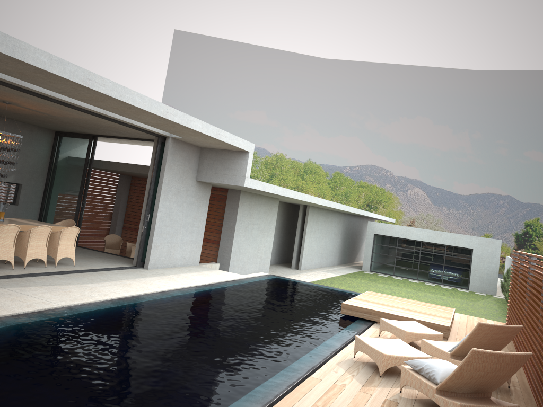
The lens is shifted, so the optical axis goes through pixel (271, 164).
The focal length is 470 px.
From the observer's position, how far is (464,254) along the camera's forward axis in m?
24.4

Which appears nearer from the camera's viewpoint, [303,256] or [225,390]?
[225,390]

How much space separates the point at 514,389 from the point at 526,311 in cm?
203

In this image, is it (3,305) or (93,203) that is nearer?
(3,305)

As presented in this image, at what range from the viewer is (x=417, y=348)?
7464mm

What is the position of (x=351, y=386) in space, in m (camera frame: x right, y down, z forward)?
(0.90, 2.50, 5.27)

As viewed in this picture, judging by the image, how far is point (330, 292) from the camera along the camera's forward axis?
1200cm

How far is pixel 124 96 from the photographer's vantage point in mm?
7885

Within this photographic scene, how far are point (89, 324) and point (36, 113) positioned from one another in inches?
260

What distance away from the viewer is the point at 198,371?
5.06 metres

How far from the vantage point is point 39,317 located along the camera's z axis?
20.2ft

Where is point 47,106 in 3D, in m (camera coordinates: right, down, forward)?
(-4.60, -1.19, 9.62)

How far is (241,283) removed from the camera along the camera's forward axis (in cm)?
1136

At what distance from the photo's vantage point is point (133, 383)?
177 inches

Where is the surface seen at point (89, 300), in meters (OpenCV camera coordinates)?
(-2.87, 2.16, 7.42)

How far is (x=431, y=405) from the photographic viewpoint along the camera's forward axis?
5.04 metres

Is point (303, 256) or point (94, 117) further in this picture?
point (303, 256)

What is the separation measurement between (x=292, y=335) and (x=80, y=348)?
317 cm

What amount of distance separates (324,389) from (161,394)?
1.76m

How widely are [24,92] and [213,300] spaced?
5.04m

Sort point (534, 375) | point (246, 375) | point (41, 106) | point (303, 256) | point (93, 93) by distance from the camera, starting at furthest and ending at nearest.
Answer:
point (303, 256), point (41, 106), point (93, 93), point (534, 375), point (246, 375)

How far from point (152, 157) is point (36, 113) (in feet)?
9.25

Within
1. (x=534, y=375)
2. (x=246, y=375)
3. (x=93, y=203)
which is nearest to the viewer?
(x=246, y=375)
